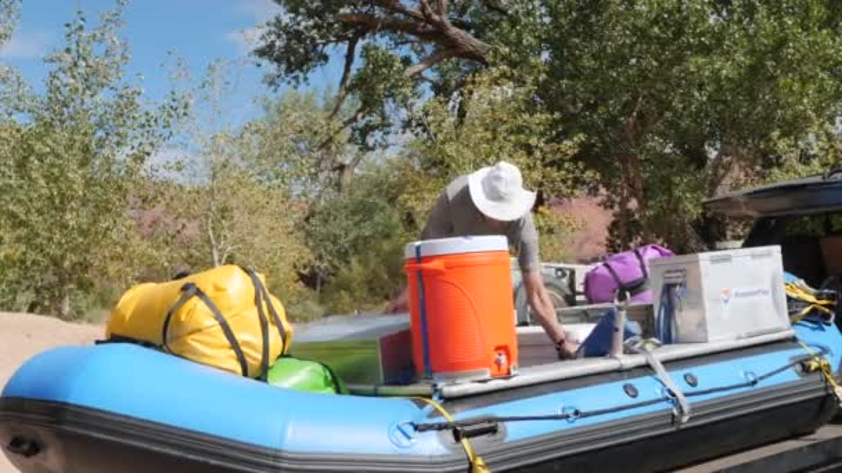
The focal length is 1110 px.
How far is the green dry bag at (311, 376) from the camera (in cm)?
500.0
